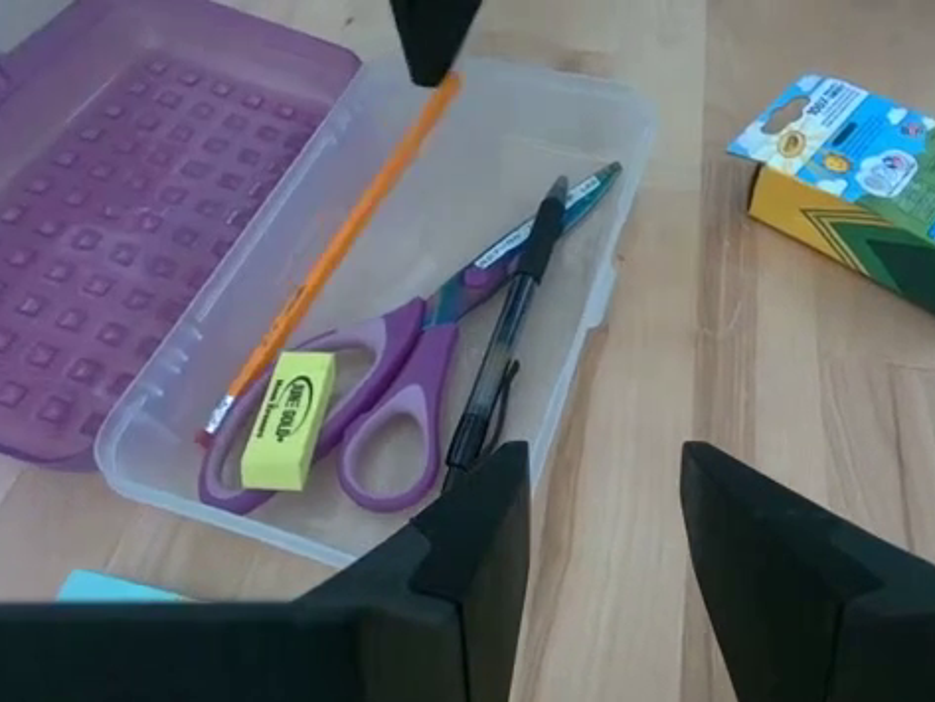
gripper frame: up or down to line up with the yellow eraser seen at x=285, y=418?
down
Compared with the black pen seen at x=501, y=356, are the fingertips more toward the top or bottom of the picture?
Bottom
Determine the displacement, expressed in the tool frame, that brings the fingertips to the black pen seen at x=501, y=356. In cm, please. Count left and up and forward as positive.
[2.9, -2.3, 12.3]
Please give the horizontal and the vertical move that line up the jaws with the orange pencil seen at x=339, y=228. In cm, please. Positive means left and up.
[10.1, 1.6]
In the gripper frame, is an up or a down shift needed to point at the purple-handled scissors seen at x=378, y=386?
down
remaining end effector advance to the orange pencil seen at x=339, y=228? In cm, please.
17.8
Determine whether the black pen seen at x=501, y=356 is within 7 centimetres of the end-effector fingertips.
No
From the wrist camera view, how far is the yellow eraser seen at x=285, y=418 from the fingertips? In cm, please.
13.7
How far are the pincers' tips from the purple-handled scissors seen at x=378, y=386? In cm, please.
13.5
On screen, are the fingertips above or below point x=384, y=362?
Below
